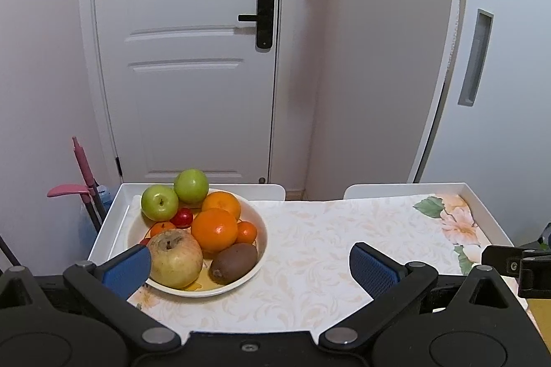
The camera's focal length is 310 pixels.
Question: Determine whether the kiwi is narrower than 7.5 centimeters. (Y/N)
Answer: Y

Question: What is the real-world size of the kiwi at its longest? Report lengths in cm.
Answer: 6.8 centimeters

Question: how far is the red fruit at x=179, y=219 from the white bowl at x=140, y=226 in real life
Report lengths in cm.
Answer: 5.9 centimeters

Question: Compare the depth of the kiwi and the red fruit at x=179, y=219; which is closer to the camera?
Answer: the kiwi

